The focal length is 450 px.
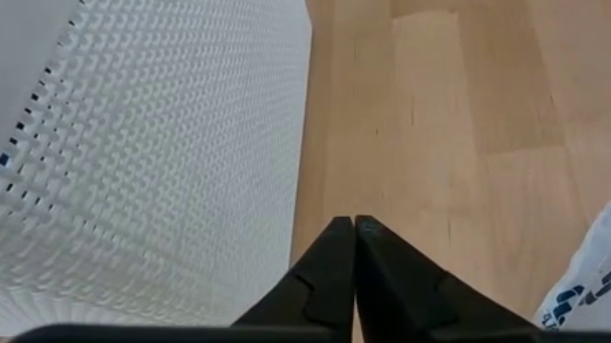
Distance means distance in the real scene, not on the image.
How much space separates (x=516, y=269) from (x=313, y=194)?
0.13 metres

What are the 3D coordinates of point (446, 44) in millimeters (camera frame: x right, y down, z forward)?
(102, -92, 320)

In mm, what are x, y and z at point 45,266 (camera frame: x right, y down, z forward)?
(-65, 24, 110)

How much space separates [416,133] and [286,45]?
0.337 feet

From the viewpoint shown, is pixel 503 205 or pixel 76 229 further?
pixel 503 205

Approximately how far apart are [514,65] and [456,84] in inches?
1.51

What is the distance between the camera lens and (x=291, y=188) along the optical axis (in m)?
0.28

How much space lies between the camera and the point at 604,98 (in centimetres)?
26.2

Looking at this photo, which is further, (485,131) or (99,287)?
(485,131)

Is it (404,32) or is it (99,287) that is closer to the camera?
(99,287)

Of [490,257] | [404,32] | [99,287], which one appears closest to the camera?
[99,287]

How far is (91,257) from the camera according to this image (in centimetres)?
12.1

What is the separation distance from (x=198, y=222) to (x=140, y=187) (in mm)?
38

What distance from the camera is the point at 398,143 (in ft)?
0.96

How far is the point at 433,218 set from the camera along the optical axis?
261 millimetres

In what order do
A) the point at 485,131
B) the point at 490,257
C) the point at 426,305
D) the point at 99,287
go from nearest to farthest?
the point at 426,305 → the point at 99,287 → the point at 490,257 → the point at 485,131

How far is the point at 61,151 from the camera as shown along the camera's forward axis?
0.358 ft

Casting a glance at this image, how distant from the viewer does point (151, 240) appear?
14.4 centimetres

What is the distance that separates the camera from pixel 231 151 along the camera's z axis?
0.20 meters

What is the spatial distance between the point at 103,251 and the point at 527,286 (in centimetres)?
20.1

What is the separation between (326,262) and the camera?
0.08 meters

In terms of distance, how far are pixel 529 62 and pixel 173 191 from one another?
248 mm

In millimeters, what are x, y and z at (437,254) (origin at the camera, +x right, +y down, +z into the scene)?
(73, 46, 250)
